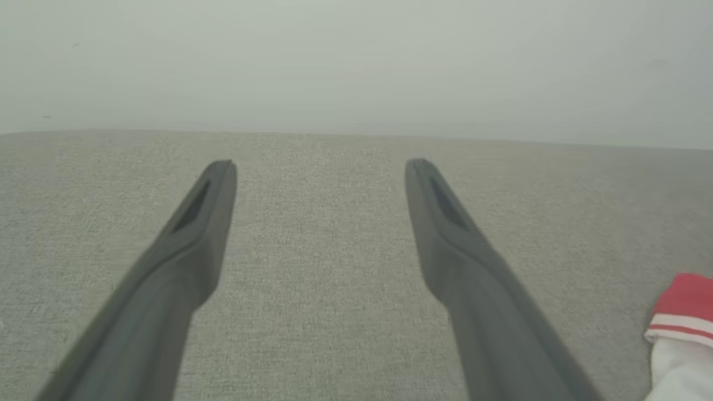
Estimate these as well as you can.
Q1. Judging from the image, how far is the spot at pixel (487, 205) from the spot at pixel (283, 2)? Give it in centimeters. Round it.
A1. Approx. 37 centimeters

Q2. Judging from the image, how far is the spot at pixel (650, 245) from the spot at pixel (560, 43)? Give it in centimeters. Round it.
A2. Approx. 37 centimeters

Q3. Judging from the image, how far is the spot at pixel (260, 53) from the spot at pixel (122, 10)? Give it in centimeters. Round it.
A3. Approx. 18 centimeters

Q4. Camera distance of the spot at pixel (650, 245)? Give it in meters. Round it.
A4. Approx. 0.35 meters

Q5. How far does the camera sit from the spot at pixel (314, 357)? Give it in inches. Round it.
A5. Approx. 10 inches

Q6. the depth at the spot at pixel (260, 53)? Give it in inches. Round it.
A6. Approx. 22 inches

